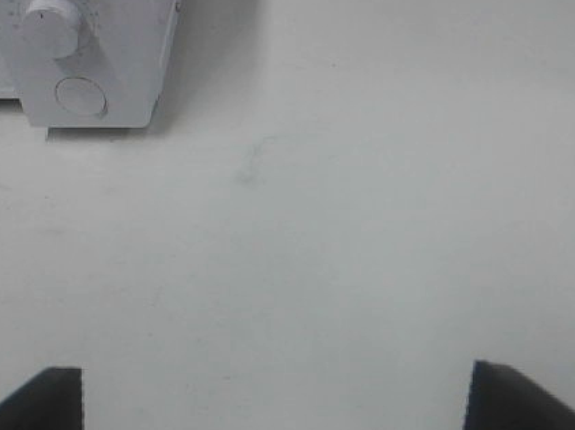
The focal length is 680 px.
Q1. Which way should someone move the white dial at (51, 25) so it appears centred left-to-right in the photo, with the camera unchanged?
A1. right

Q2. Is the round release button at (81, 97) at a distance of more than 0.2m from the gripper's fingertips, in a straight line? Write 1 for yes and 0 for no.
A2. 1

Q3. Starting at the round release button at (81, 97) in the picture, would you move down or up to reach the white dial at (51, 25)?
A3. up

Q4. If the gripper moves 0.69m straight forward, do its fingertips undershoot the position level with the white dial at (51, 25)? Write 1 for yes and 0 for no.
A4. 0

